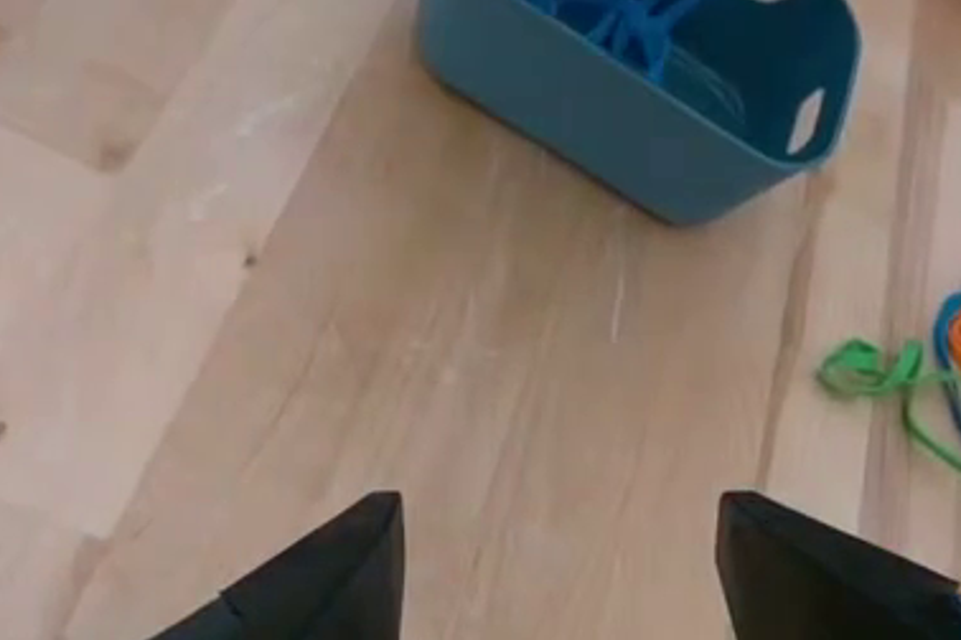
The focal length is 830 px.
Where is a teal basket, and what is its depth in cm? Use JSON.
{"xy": [680, 138], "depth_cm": 26.8}
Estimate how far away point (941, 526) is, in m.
0.32
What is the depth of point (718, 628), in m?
0.27
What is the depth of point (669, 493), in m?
0.28
